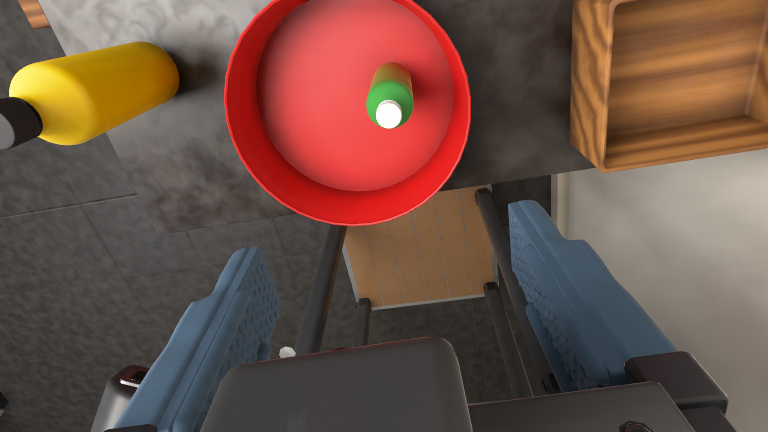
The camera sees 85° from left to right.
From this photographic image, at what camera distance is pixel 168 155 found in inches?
23.30

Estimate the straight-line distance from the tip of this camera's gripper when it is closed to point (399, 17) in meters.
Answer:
0.418

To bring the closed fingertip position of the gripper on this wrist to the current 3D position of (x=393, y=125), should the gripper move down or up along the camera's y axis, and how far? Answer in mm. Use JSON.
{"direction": "up", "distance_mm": 100}

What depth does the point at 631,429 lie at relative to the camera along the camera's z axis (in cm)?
6.0

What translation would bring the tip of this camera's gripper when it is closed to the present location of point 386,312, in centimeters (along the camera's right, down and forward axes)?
(1.0, 42.8, 177.2)

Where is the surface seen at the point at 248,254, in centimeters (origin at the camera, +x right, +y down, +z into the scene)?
(-4.8, 1.4, 15.0)

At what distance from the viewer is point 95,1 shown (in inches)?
19.70

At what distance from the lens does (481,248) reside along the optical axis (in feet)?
5.181

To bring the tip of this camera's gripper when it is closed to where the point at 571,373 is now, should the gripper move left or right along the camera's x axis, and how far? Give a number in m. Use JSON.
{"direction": "right", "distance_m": 0.045}

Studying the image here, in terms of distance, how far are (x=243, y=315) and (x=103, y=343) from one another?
2454mm

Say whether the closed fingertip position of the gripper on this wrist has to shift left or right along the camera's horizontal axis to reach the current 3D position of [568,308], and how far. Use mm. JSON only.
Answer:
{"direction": "right", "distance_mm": 42}

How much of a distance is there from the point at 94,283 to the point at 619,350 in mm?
2291

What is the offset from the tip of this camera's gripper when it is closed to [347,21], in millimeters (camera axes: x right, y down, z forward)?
(-45, -245, 340)

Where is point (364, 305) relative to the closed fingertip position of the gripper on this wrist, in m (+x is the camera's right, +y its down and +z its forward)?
(-0.079, 0.340, 1.509)

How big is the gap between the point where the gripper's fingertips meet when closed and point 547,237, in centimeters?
5.8

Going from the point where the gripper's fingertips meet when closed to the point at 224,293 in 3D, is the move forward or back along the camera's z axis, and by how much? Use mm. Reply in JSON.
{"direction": "back", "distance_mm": 28}

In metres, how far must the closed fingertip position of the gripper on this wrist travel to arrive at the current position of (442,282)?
1.541

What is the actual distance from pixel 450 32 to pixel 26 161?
184.4 cm

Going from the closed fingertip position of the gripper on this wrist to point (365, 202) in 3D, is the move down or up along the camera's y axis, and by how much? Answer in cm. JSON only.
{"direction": "up", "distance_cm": 3.4}

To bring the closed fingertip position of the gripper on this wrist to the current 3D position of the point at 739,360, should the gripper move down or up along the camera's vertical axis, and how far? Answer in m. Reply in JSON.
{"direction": "down", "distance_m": 0.240}
